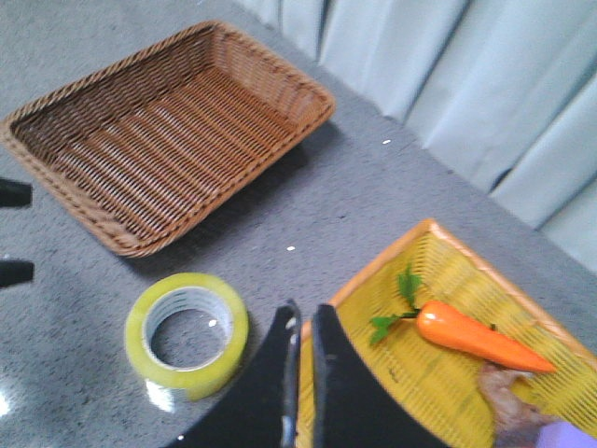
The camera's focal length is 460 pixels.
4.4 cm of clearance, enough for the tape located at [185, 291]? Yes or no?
no

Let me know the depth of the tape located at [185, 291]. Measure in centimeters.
Looks like 45.4 cm.

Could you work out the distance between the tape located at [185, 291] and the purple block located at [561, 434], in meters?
Approximately 0.367 m.

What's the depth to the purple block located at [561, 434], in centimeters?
That's 40.6 cm.

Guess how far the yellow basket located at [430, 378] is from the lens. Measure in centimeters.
About 47.4 cm.

